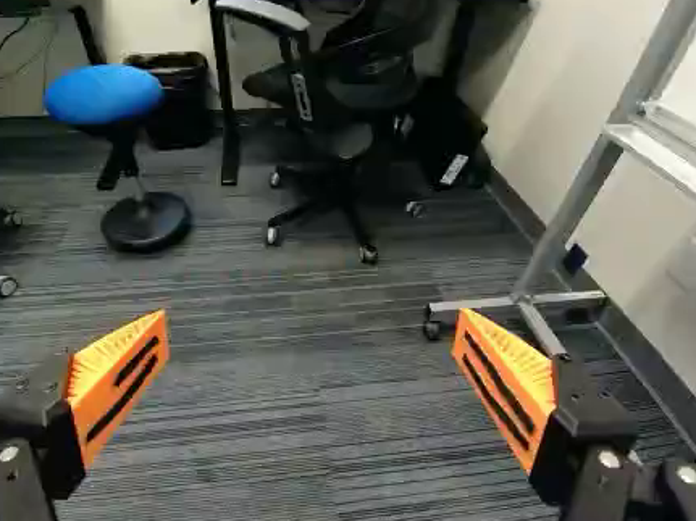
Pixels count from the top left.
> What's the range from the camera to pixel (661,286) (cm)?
About 110.6 cm.
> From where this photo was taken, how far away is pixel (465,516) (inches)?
About 35.7 in.
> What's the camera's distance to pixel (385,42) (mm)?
About 1001 mm.
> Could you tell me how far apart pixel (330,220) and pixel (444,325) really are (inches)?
About 24.3 in.
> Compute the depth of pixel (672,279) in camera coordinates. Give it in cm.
About 107.2 cm.
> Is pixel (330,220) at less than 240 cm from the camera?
Yes.
